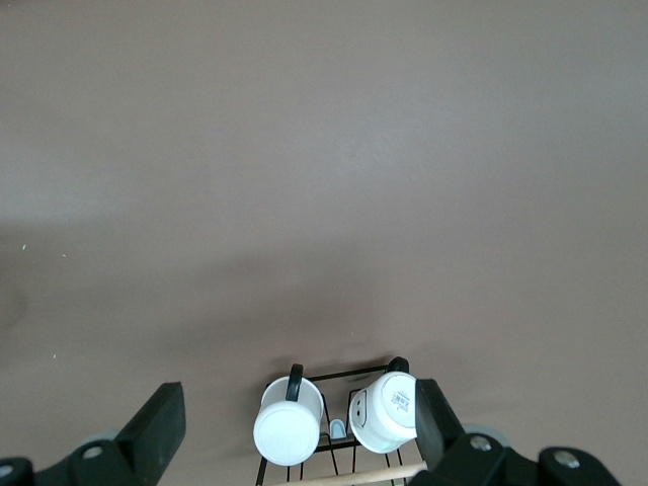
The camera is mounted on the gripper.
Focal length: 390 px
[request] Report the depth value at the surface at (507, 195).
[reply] Approx. 61.9 centimeters.
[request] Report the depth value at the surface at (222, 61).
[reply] Approx. 58.5 centimeters.
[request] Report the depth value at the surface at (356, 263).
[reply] Approx. 63.4 centimeters.
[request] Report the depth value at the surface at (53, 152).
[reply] Approx. 60.2 centimeters.
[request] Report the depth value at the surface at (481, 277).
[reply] Approx. 63.8 centimeters.
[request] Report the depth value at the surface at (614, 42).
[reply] Approx. 58.6 centimeters.
